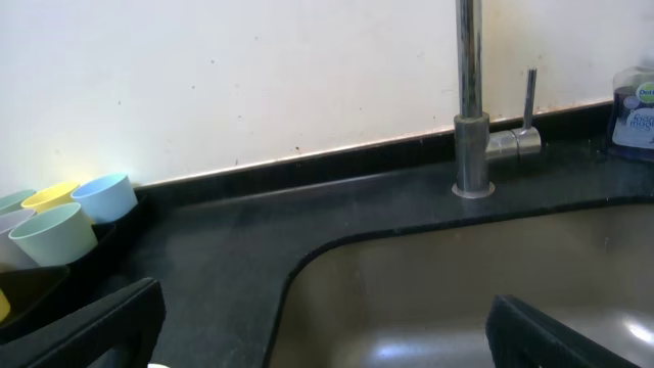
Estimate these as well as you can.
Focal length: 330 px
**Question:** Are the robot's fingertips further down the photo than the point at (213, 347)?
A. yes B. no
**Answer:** B. no

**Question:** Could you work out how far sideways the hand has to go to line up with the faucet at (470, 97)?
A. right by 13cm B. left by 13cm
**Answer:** A. right by 13cm

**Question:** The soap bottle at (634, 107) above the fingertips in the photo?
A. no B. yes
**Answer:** B. yes

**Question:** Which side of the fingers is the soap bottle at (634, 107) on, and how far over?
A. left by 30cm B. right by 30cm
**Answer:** B. right by 30cm

